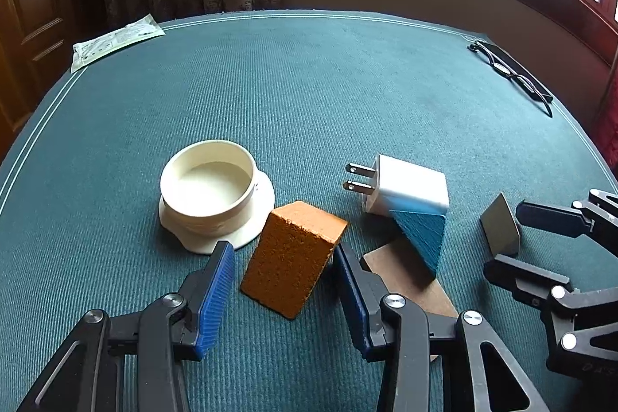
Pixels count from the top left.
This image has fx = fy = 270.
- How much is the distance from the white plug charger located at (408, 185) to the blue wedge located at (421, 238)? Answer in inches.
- 1.3 inches
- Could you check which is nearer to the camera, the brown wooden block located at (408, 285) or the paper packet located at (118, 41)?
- the brown wooden block
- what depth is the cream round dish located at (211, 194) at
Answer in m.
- 0.139 metres
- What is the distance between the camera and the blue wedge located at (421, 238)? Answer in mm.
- 106 millimetres
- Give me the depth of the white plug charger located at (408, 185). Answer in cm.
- 12.9 centimetres
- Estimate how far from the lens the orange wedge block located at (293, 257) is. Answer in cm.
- 10.7 centimetres
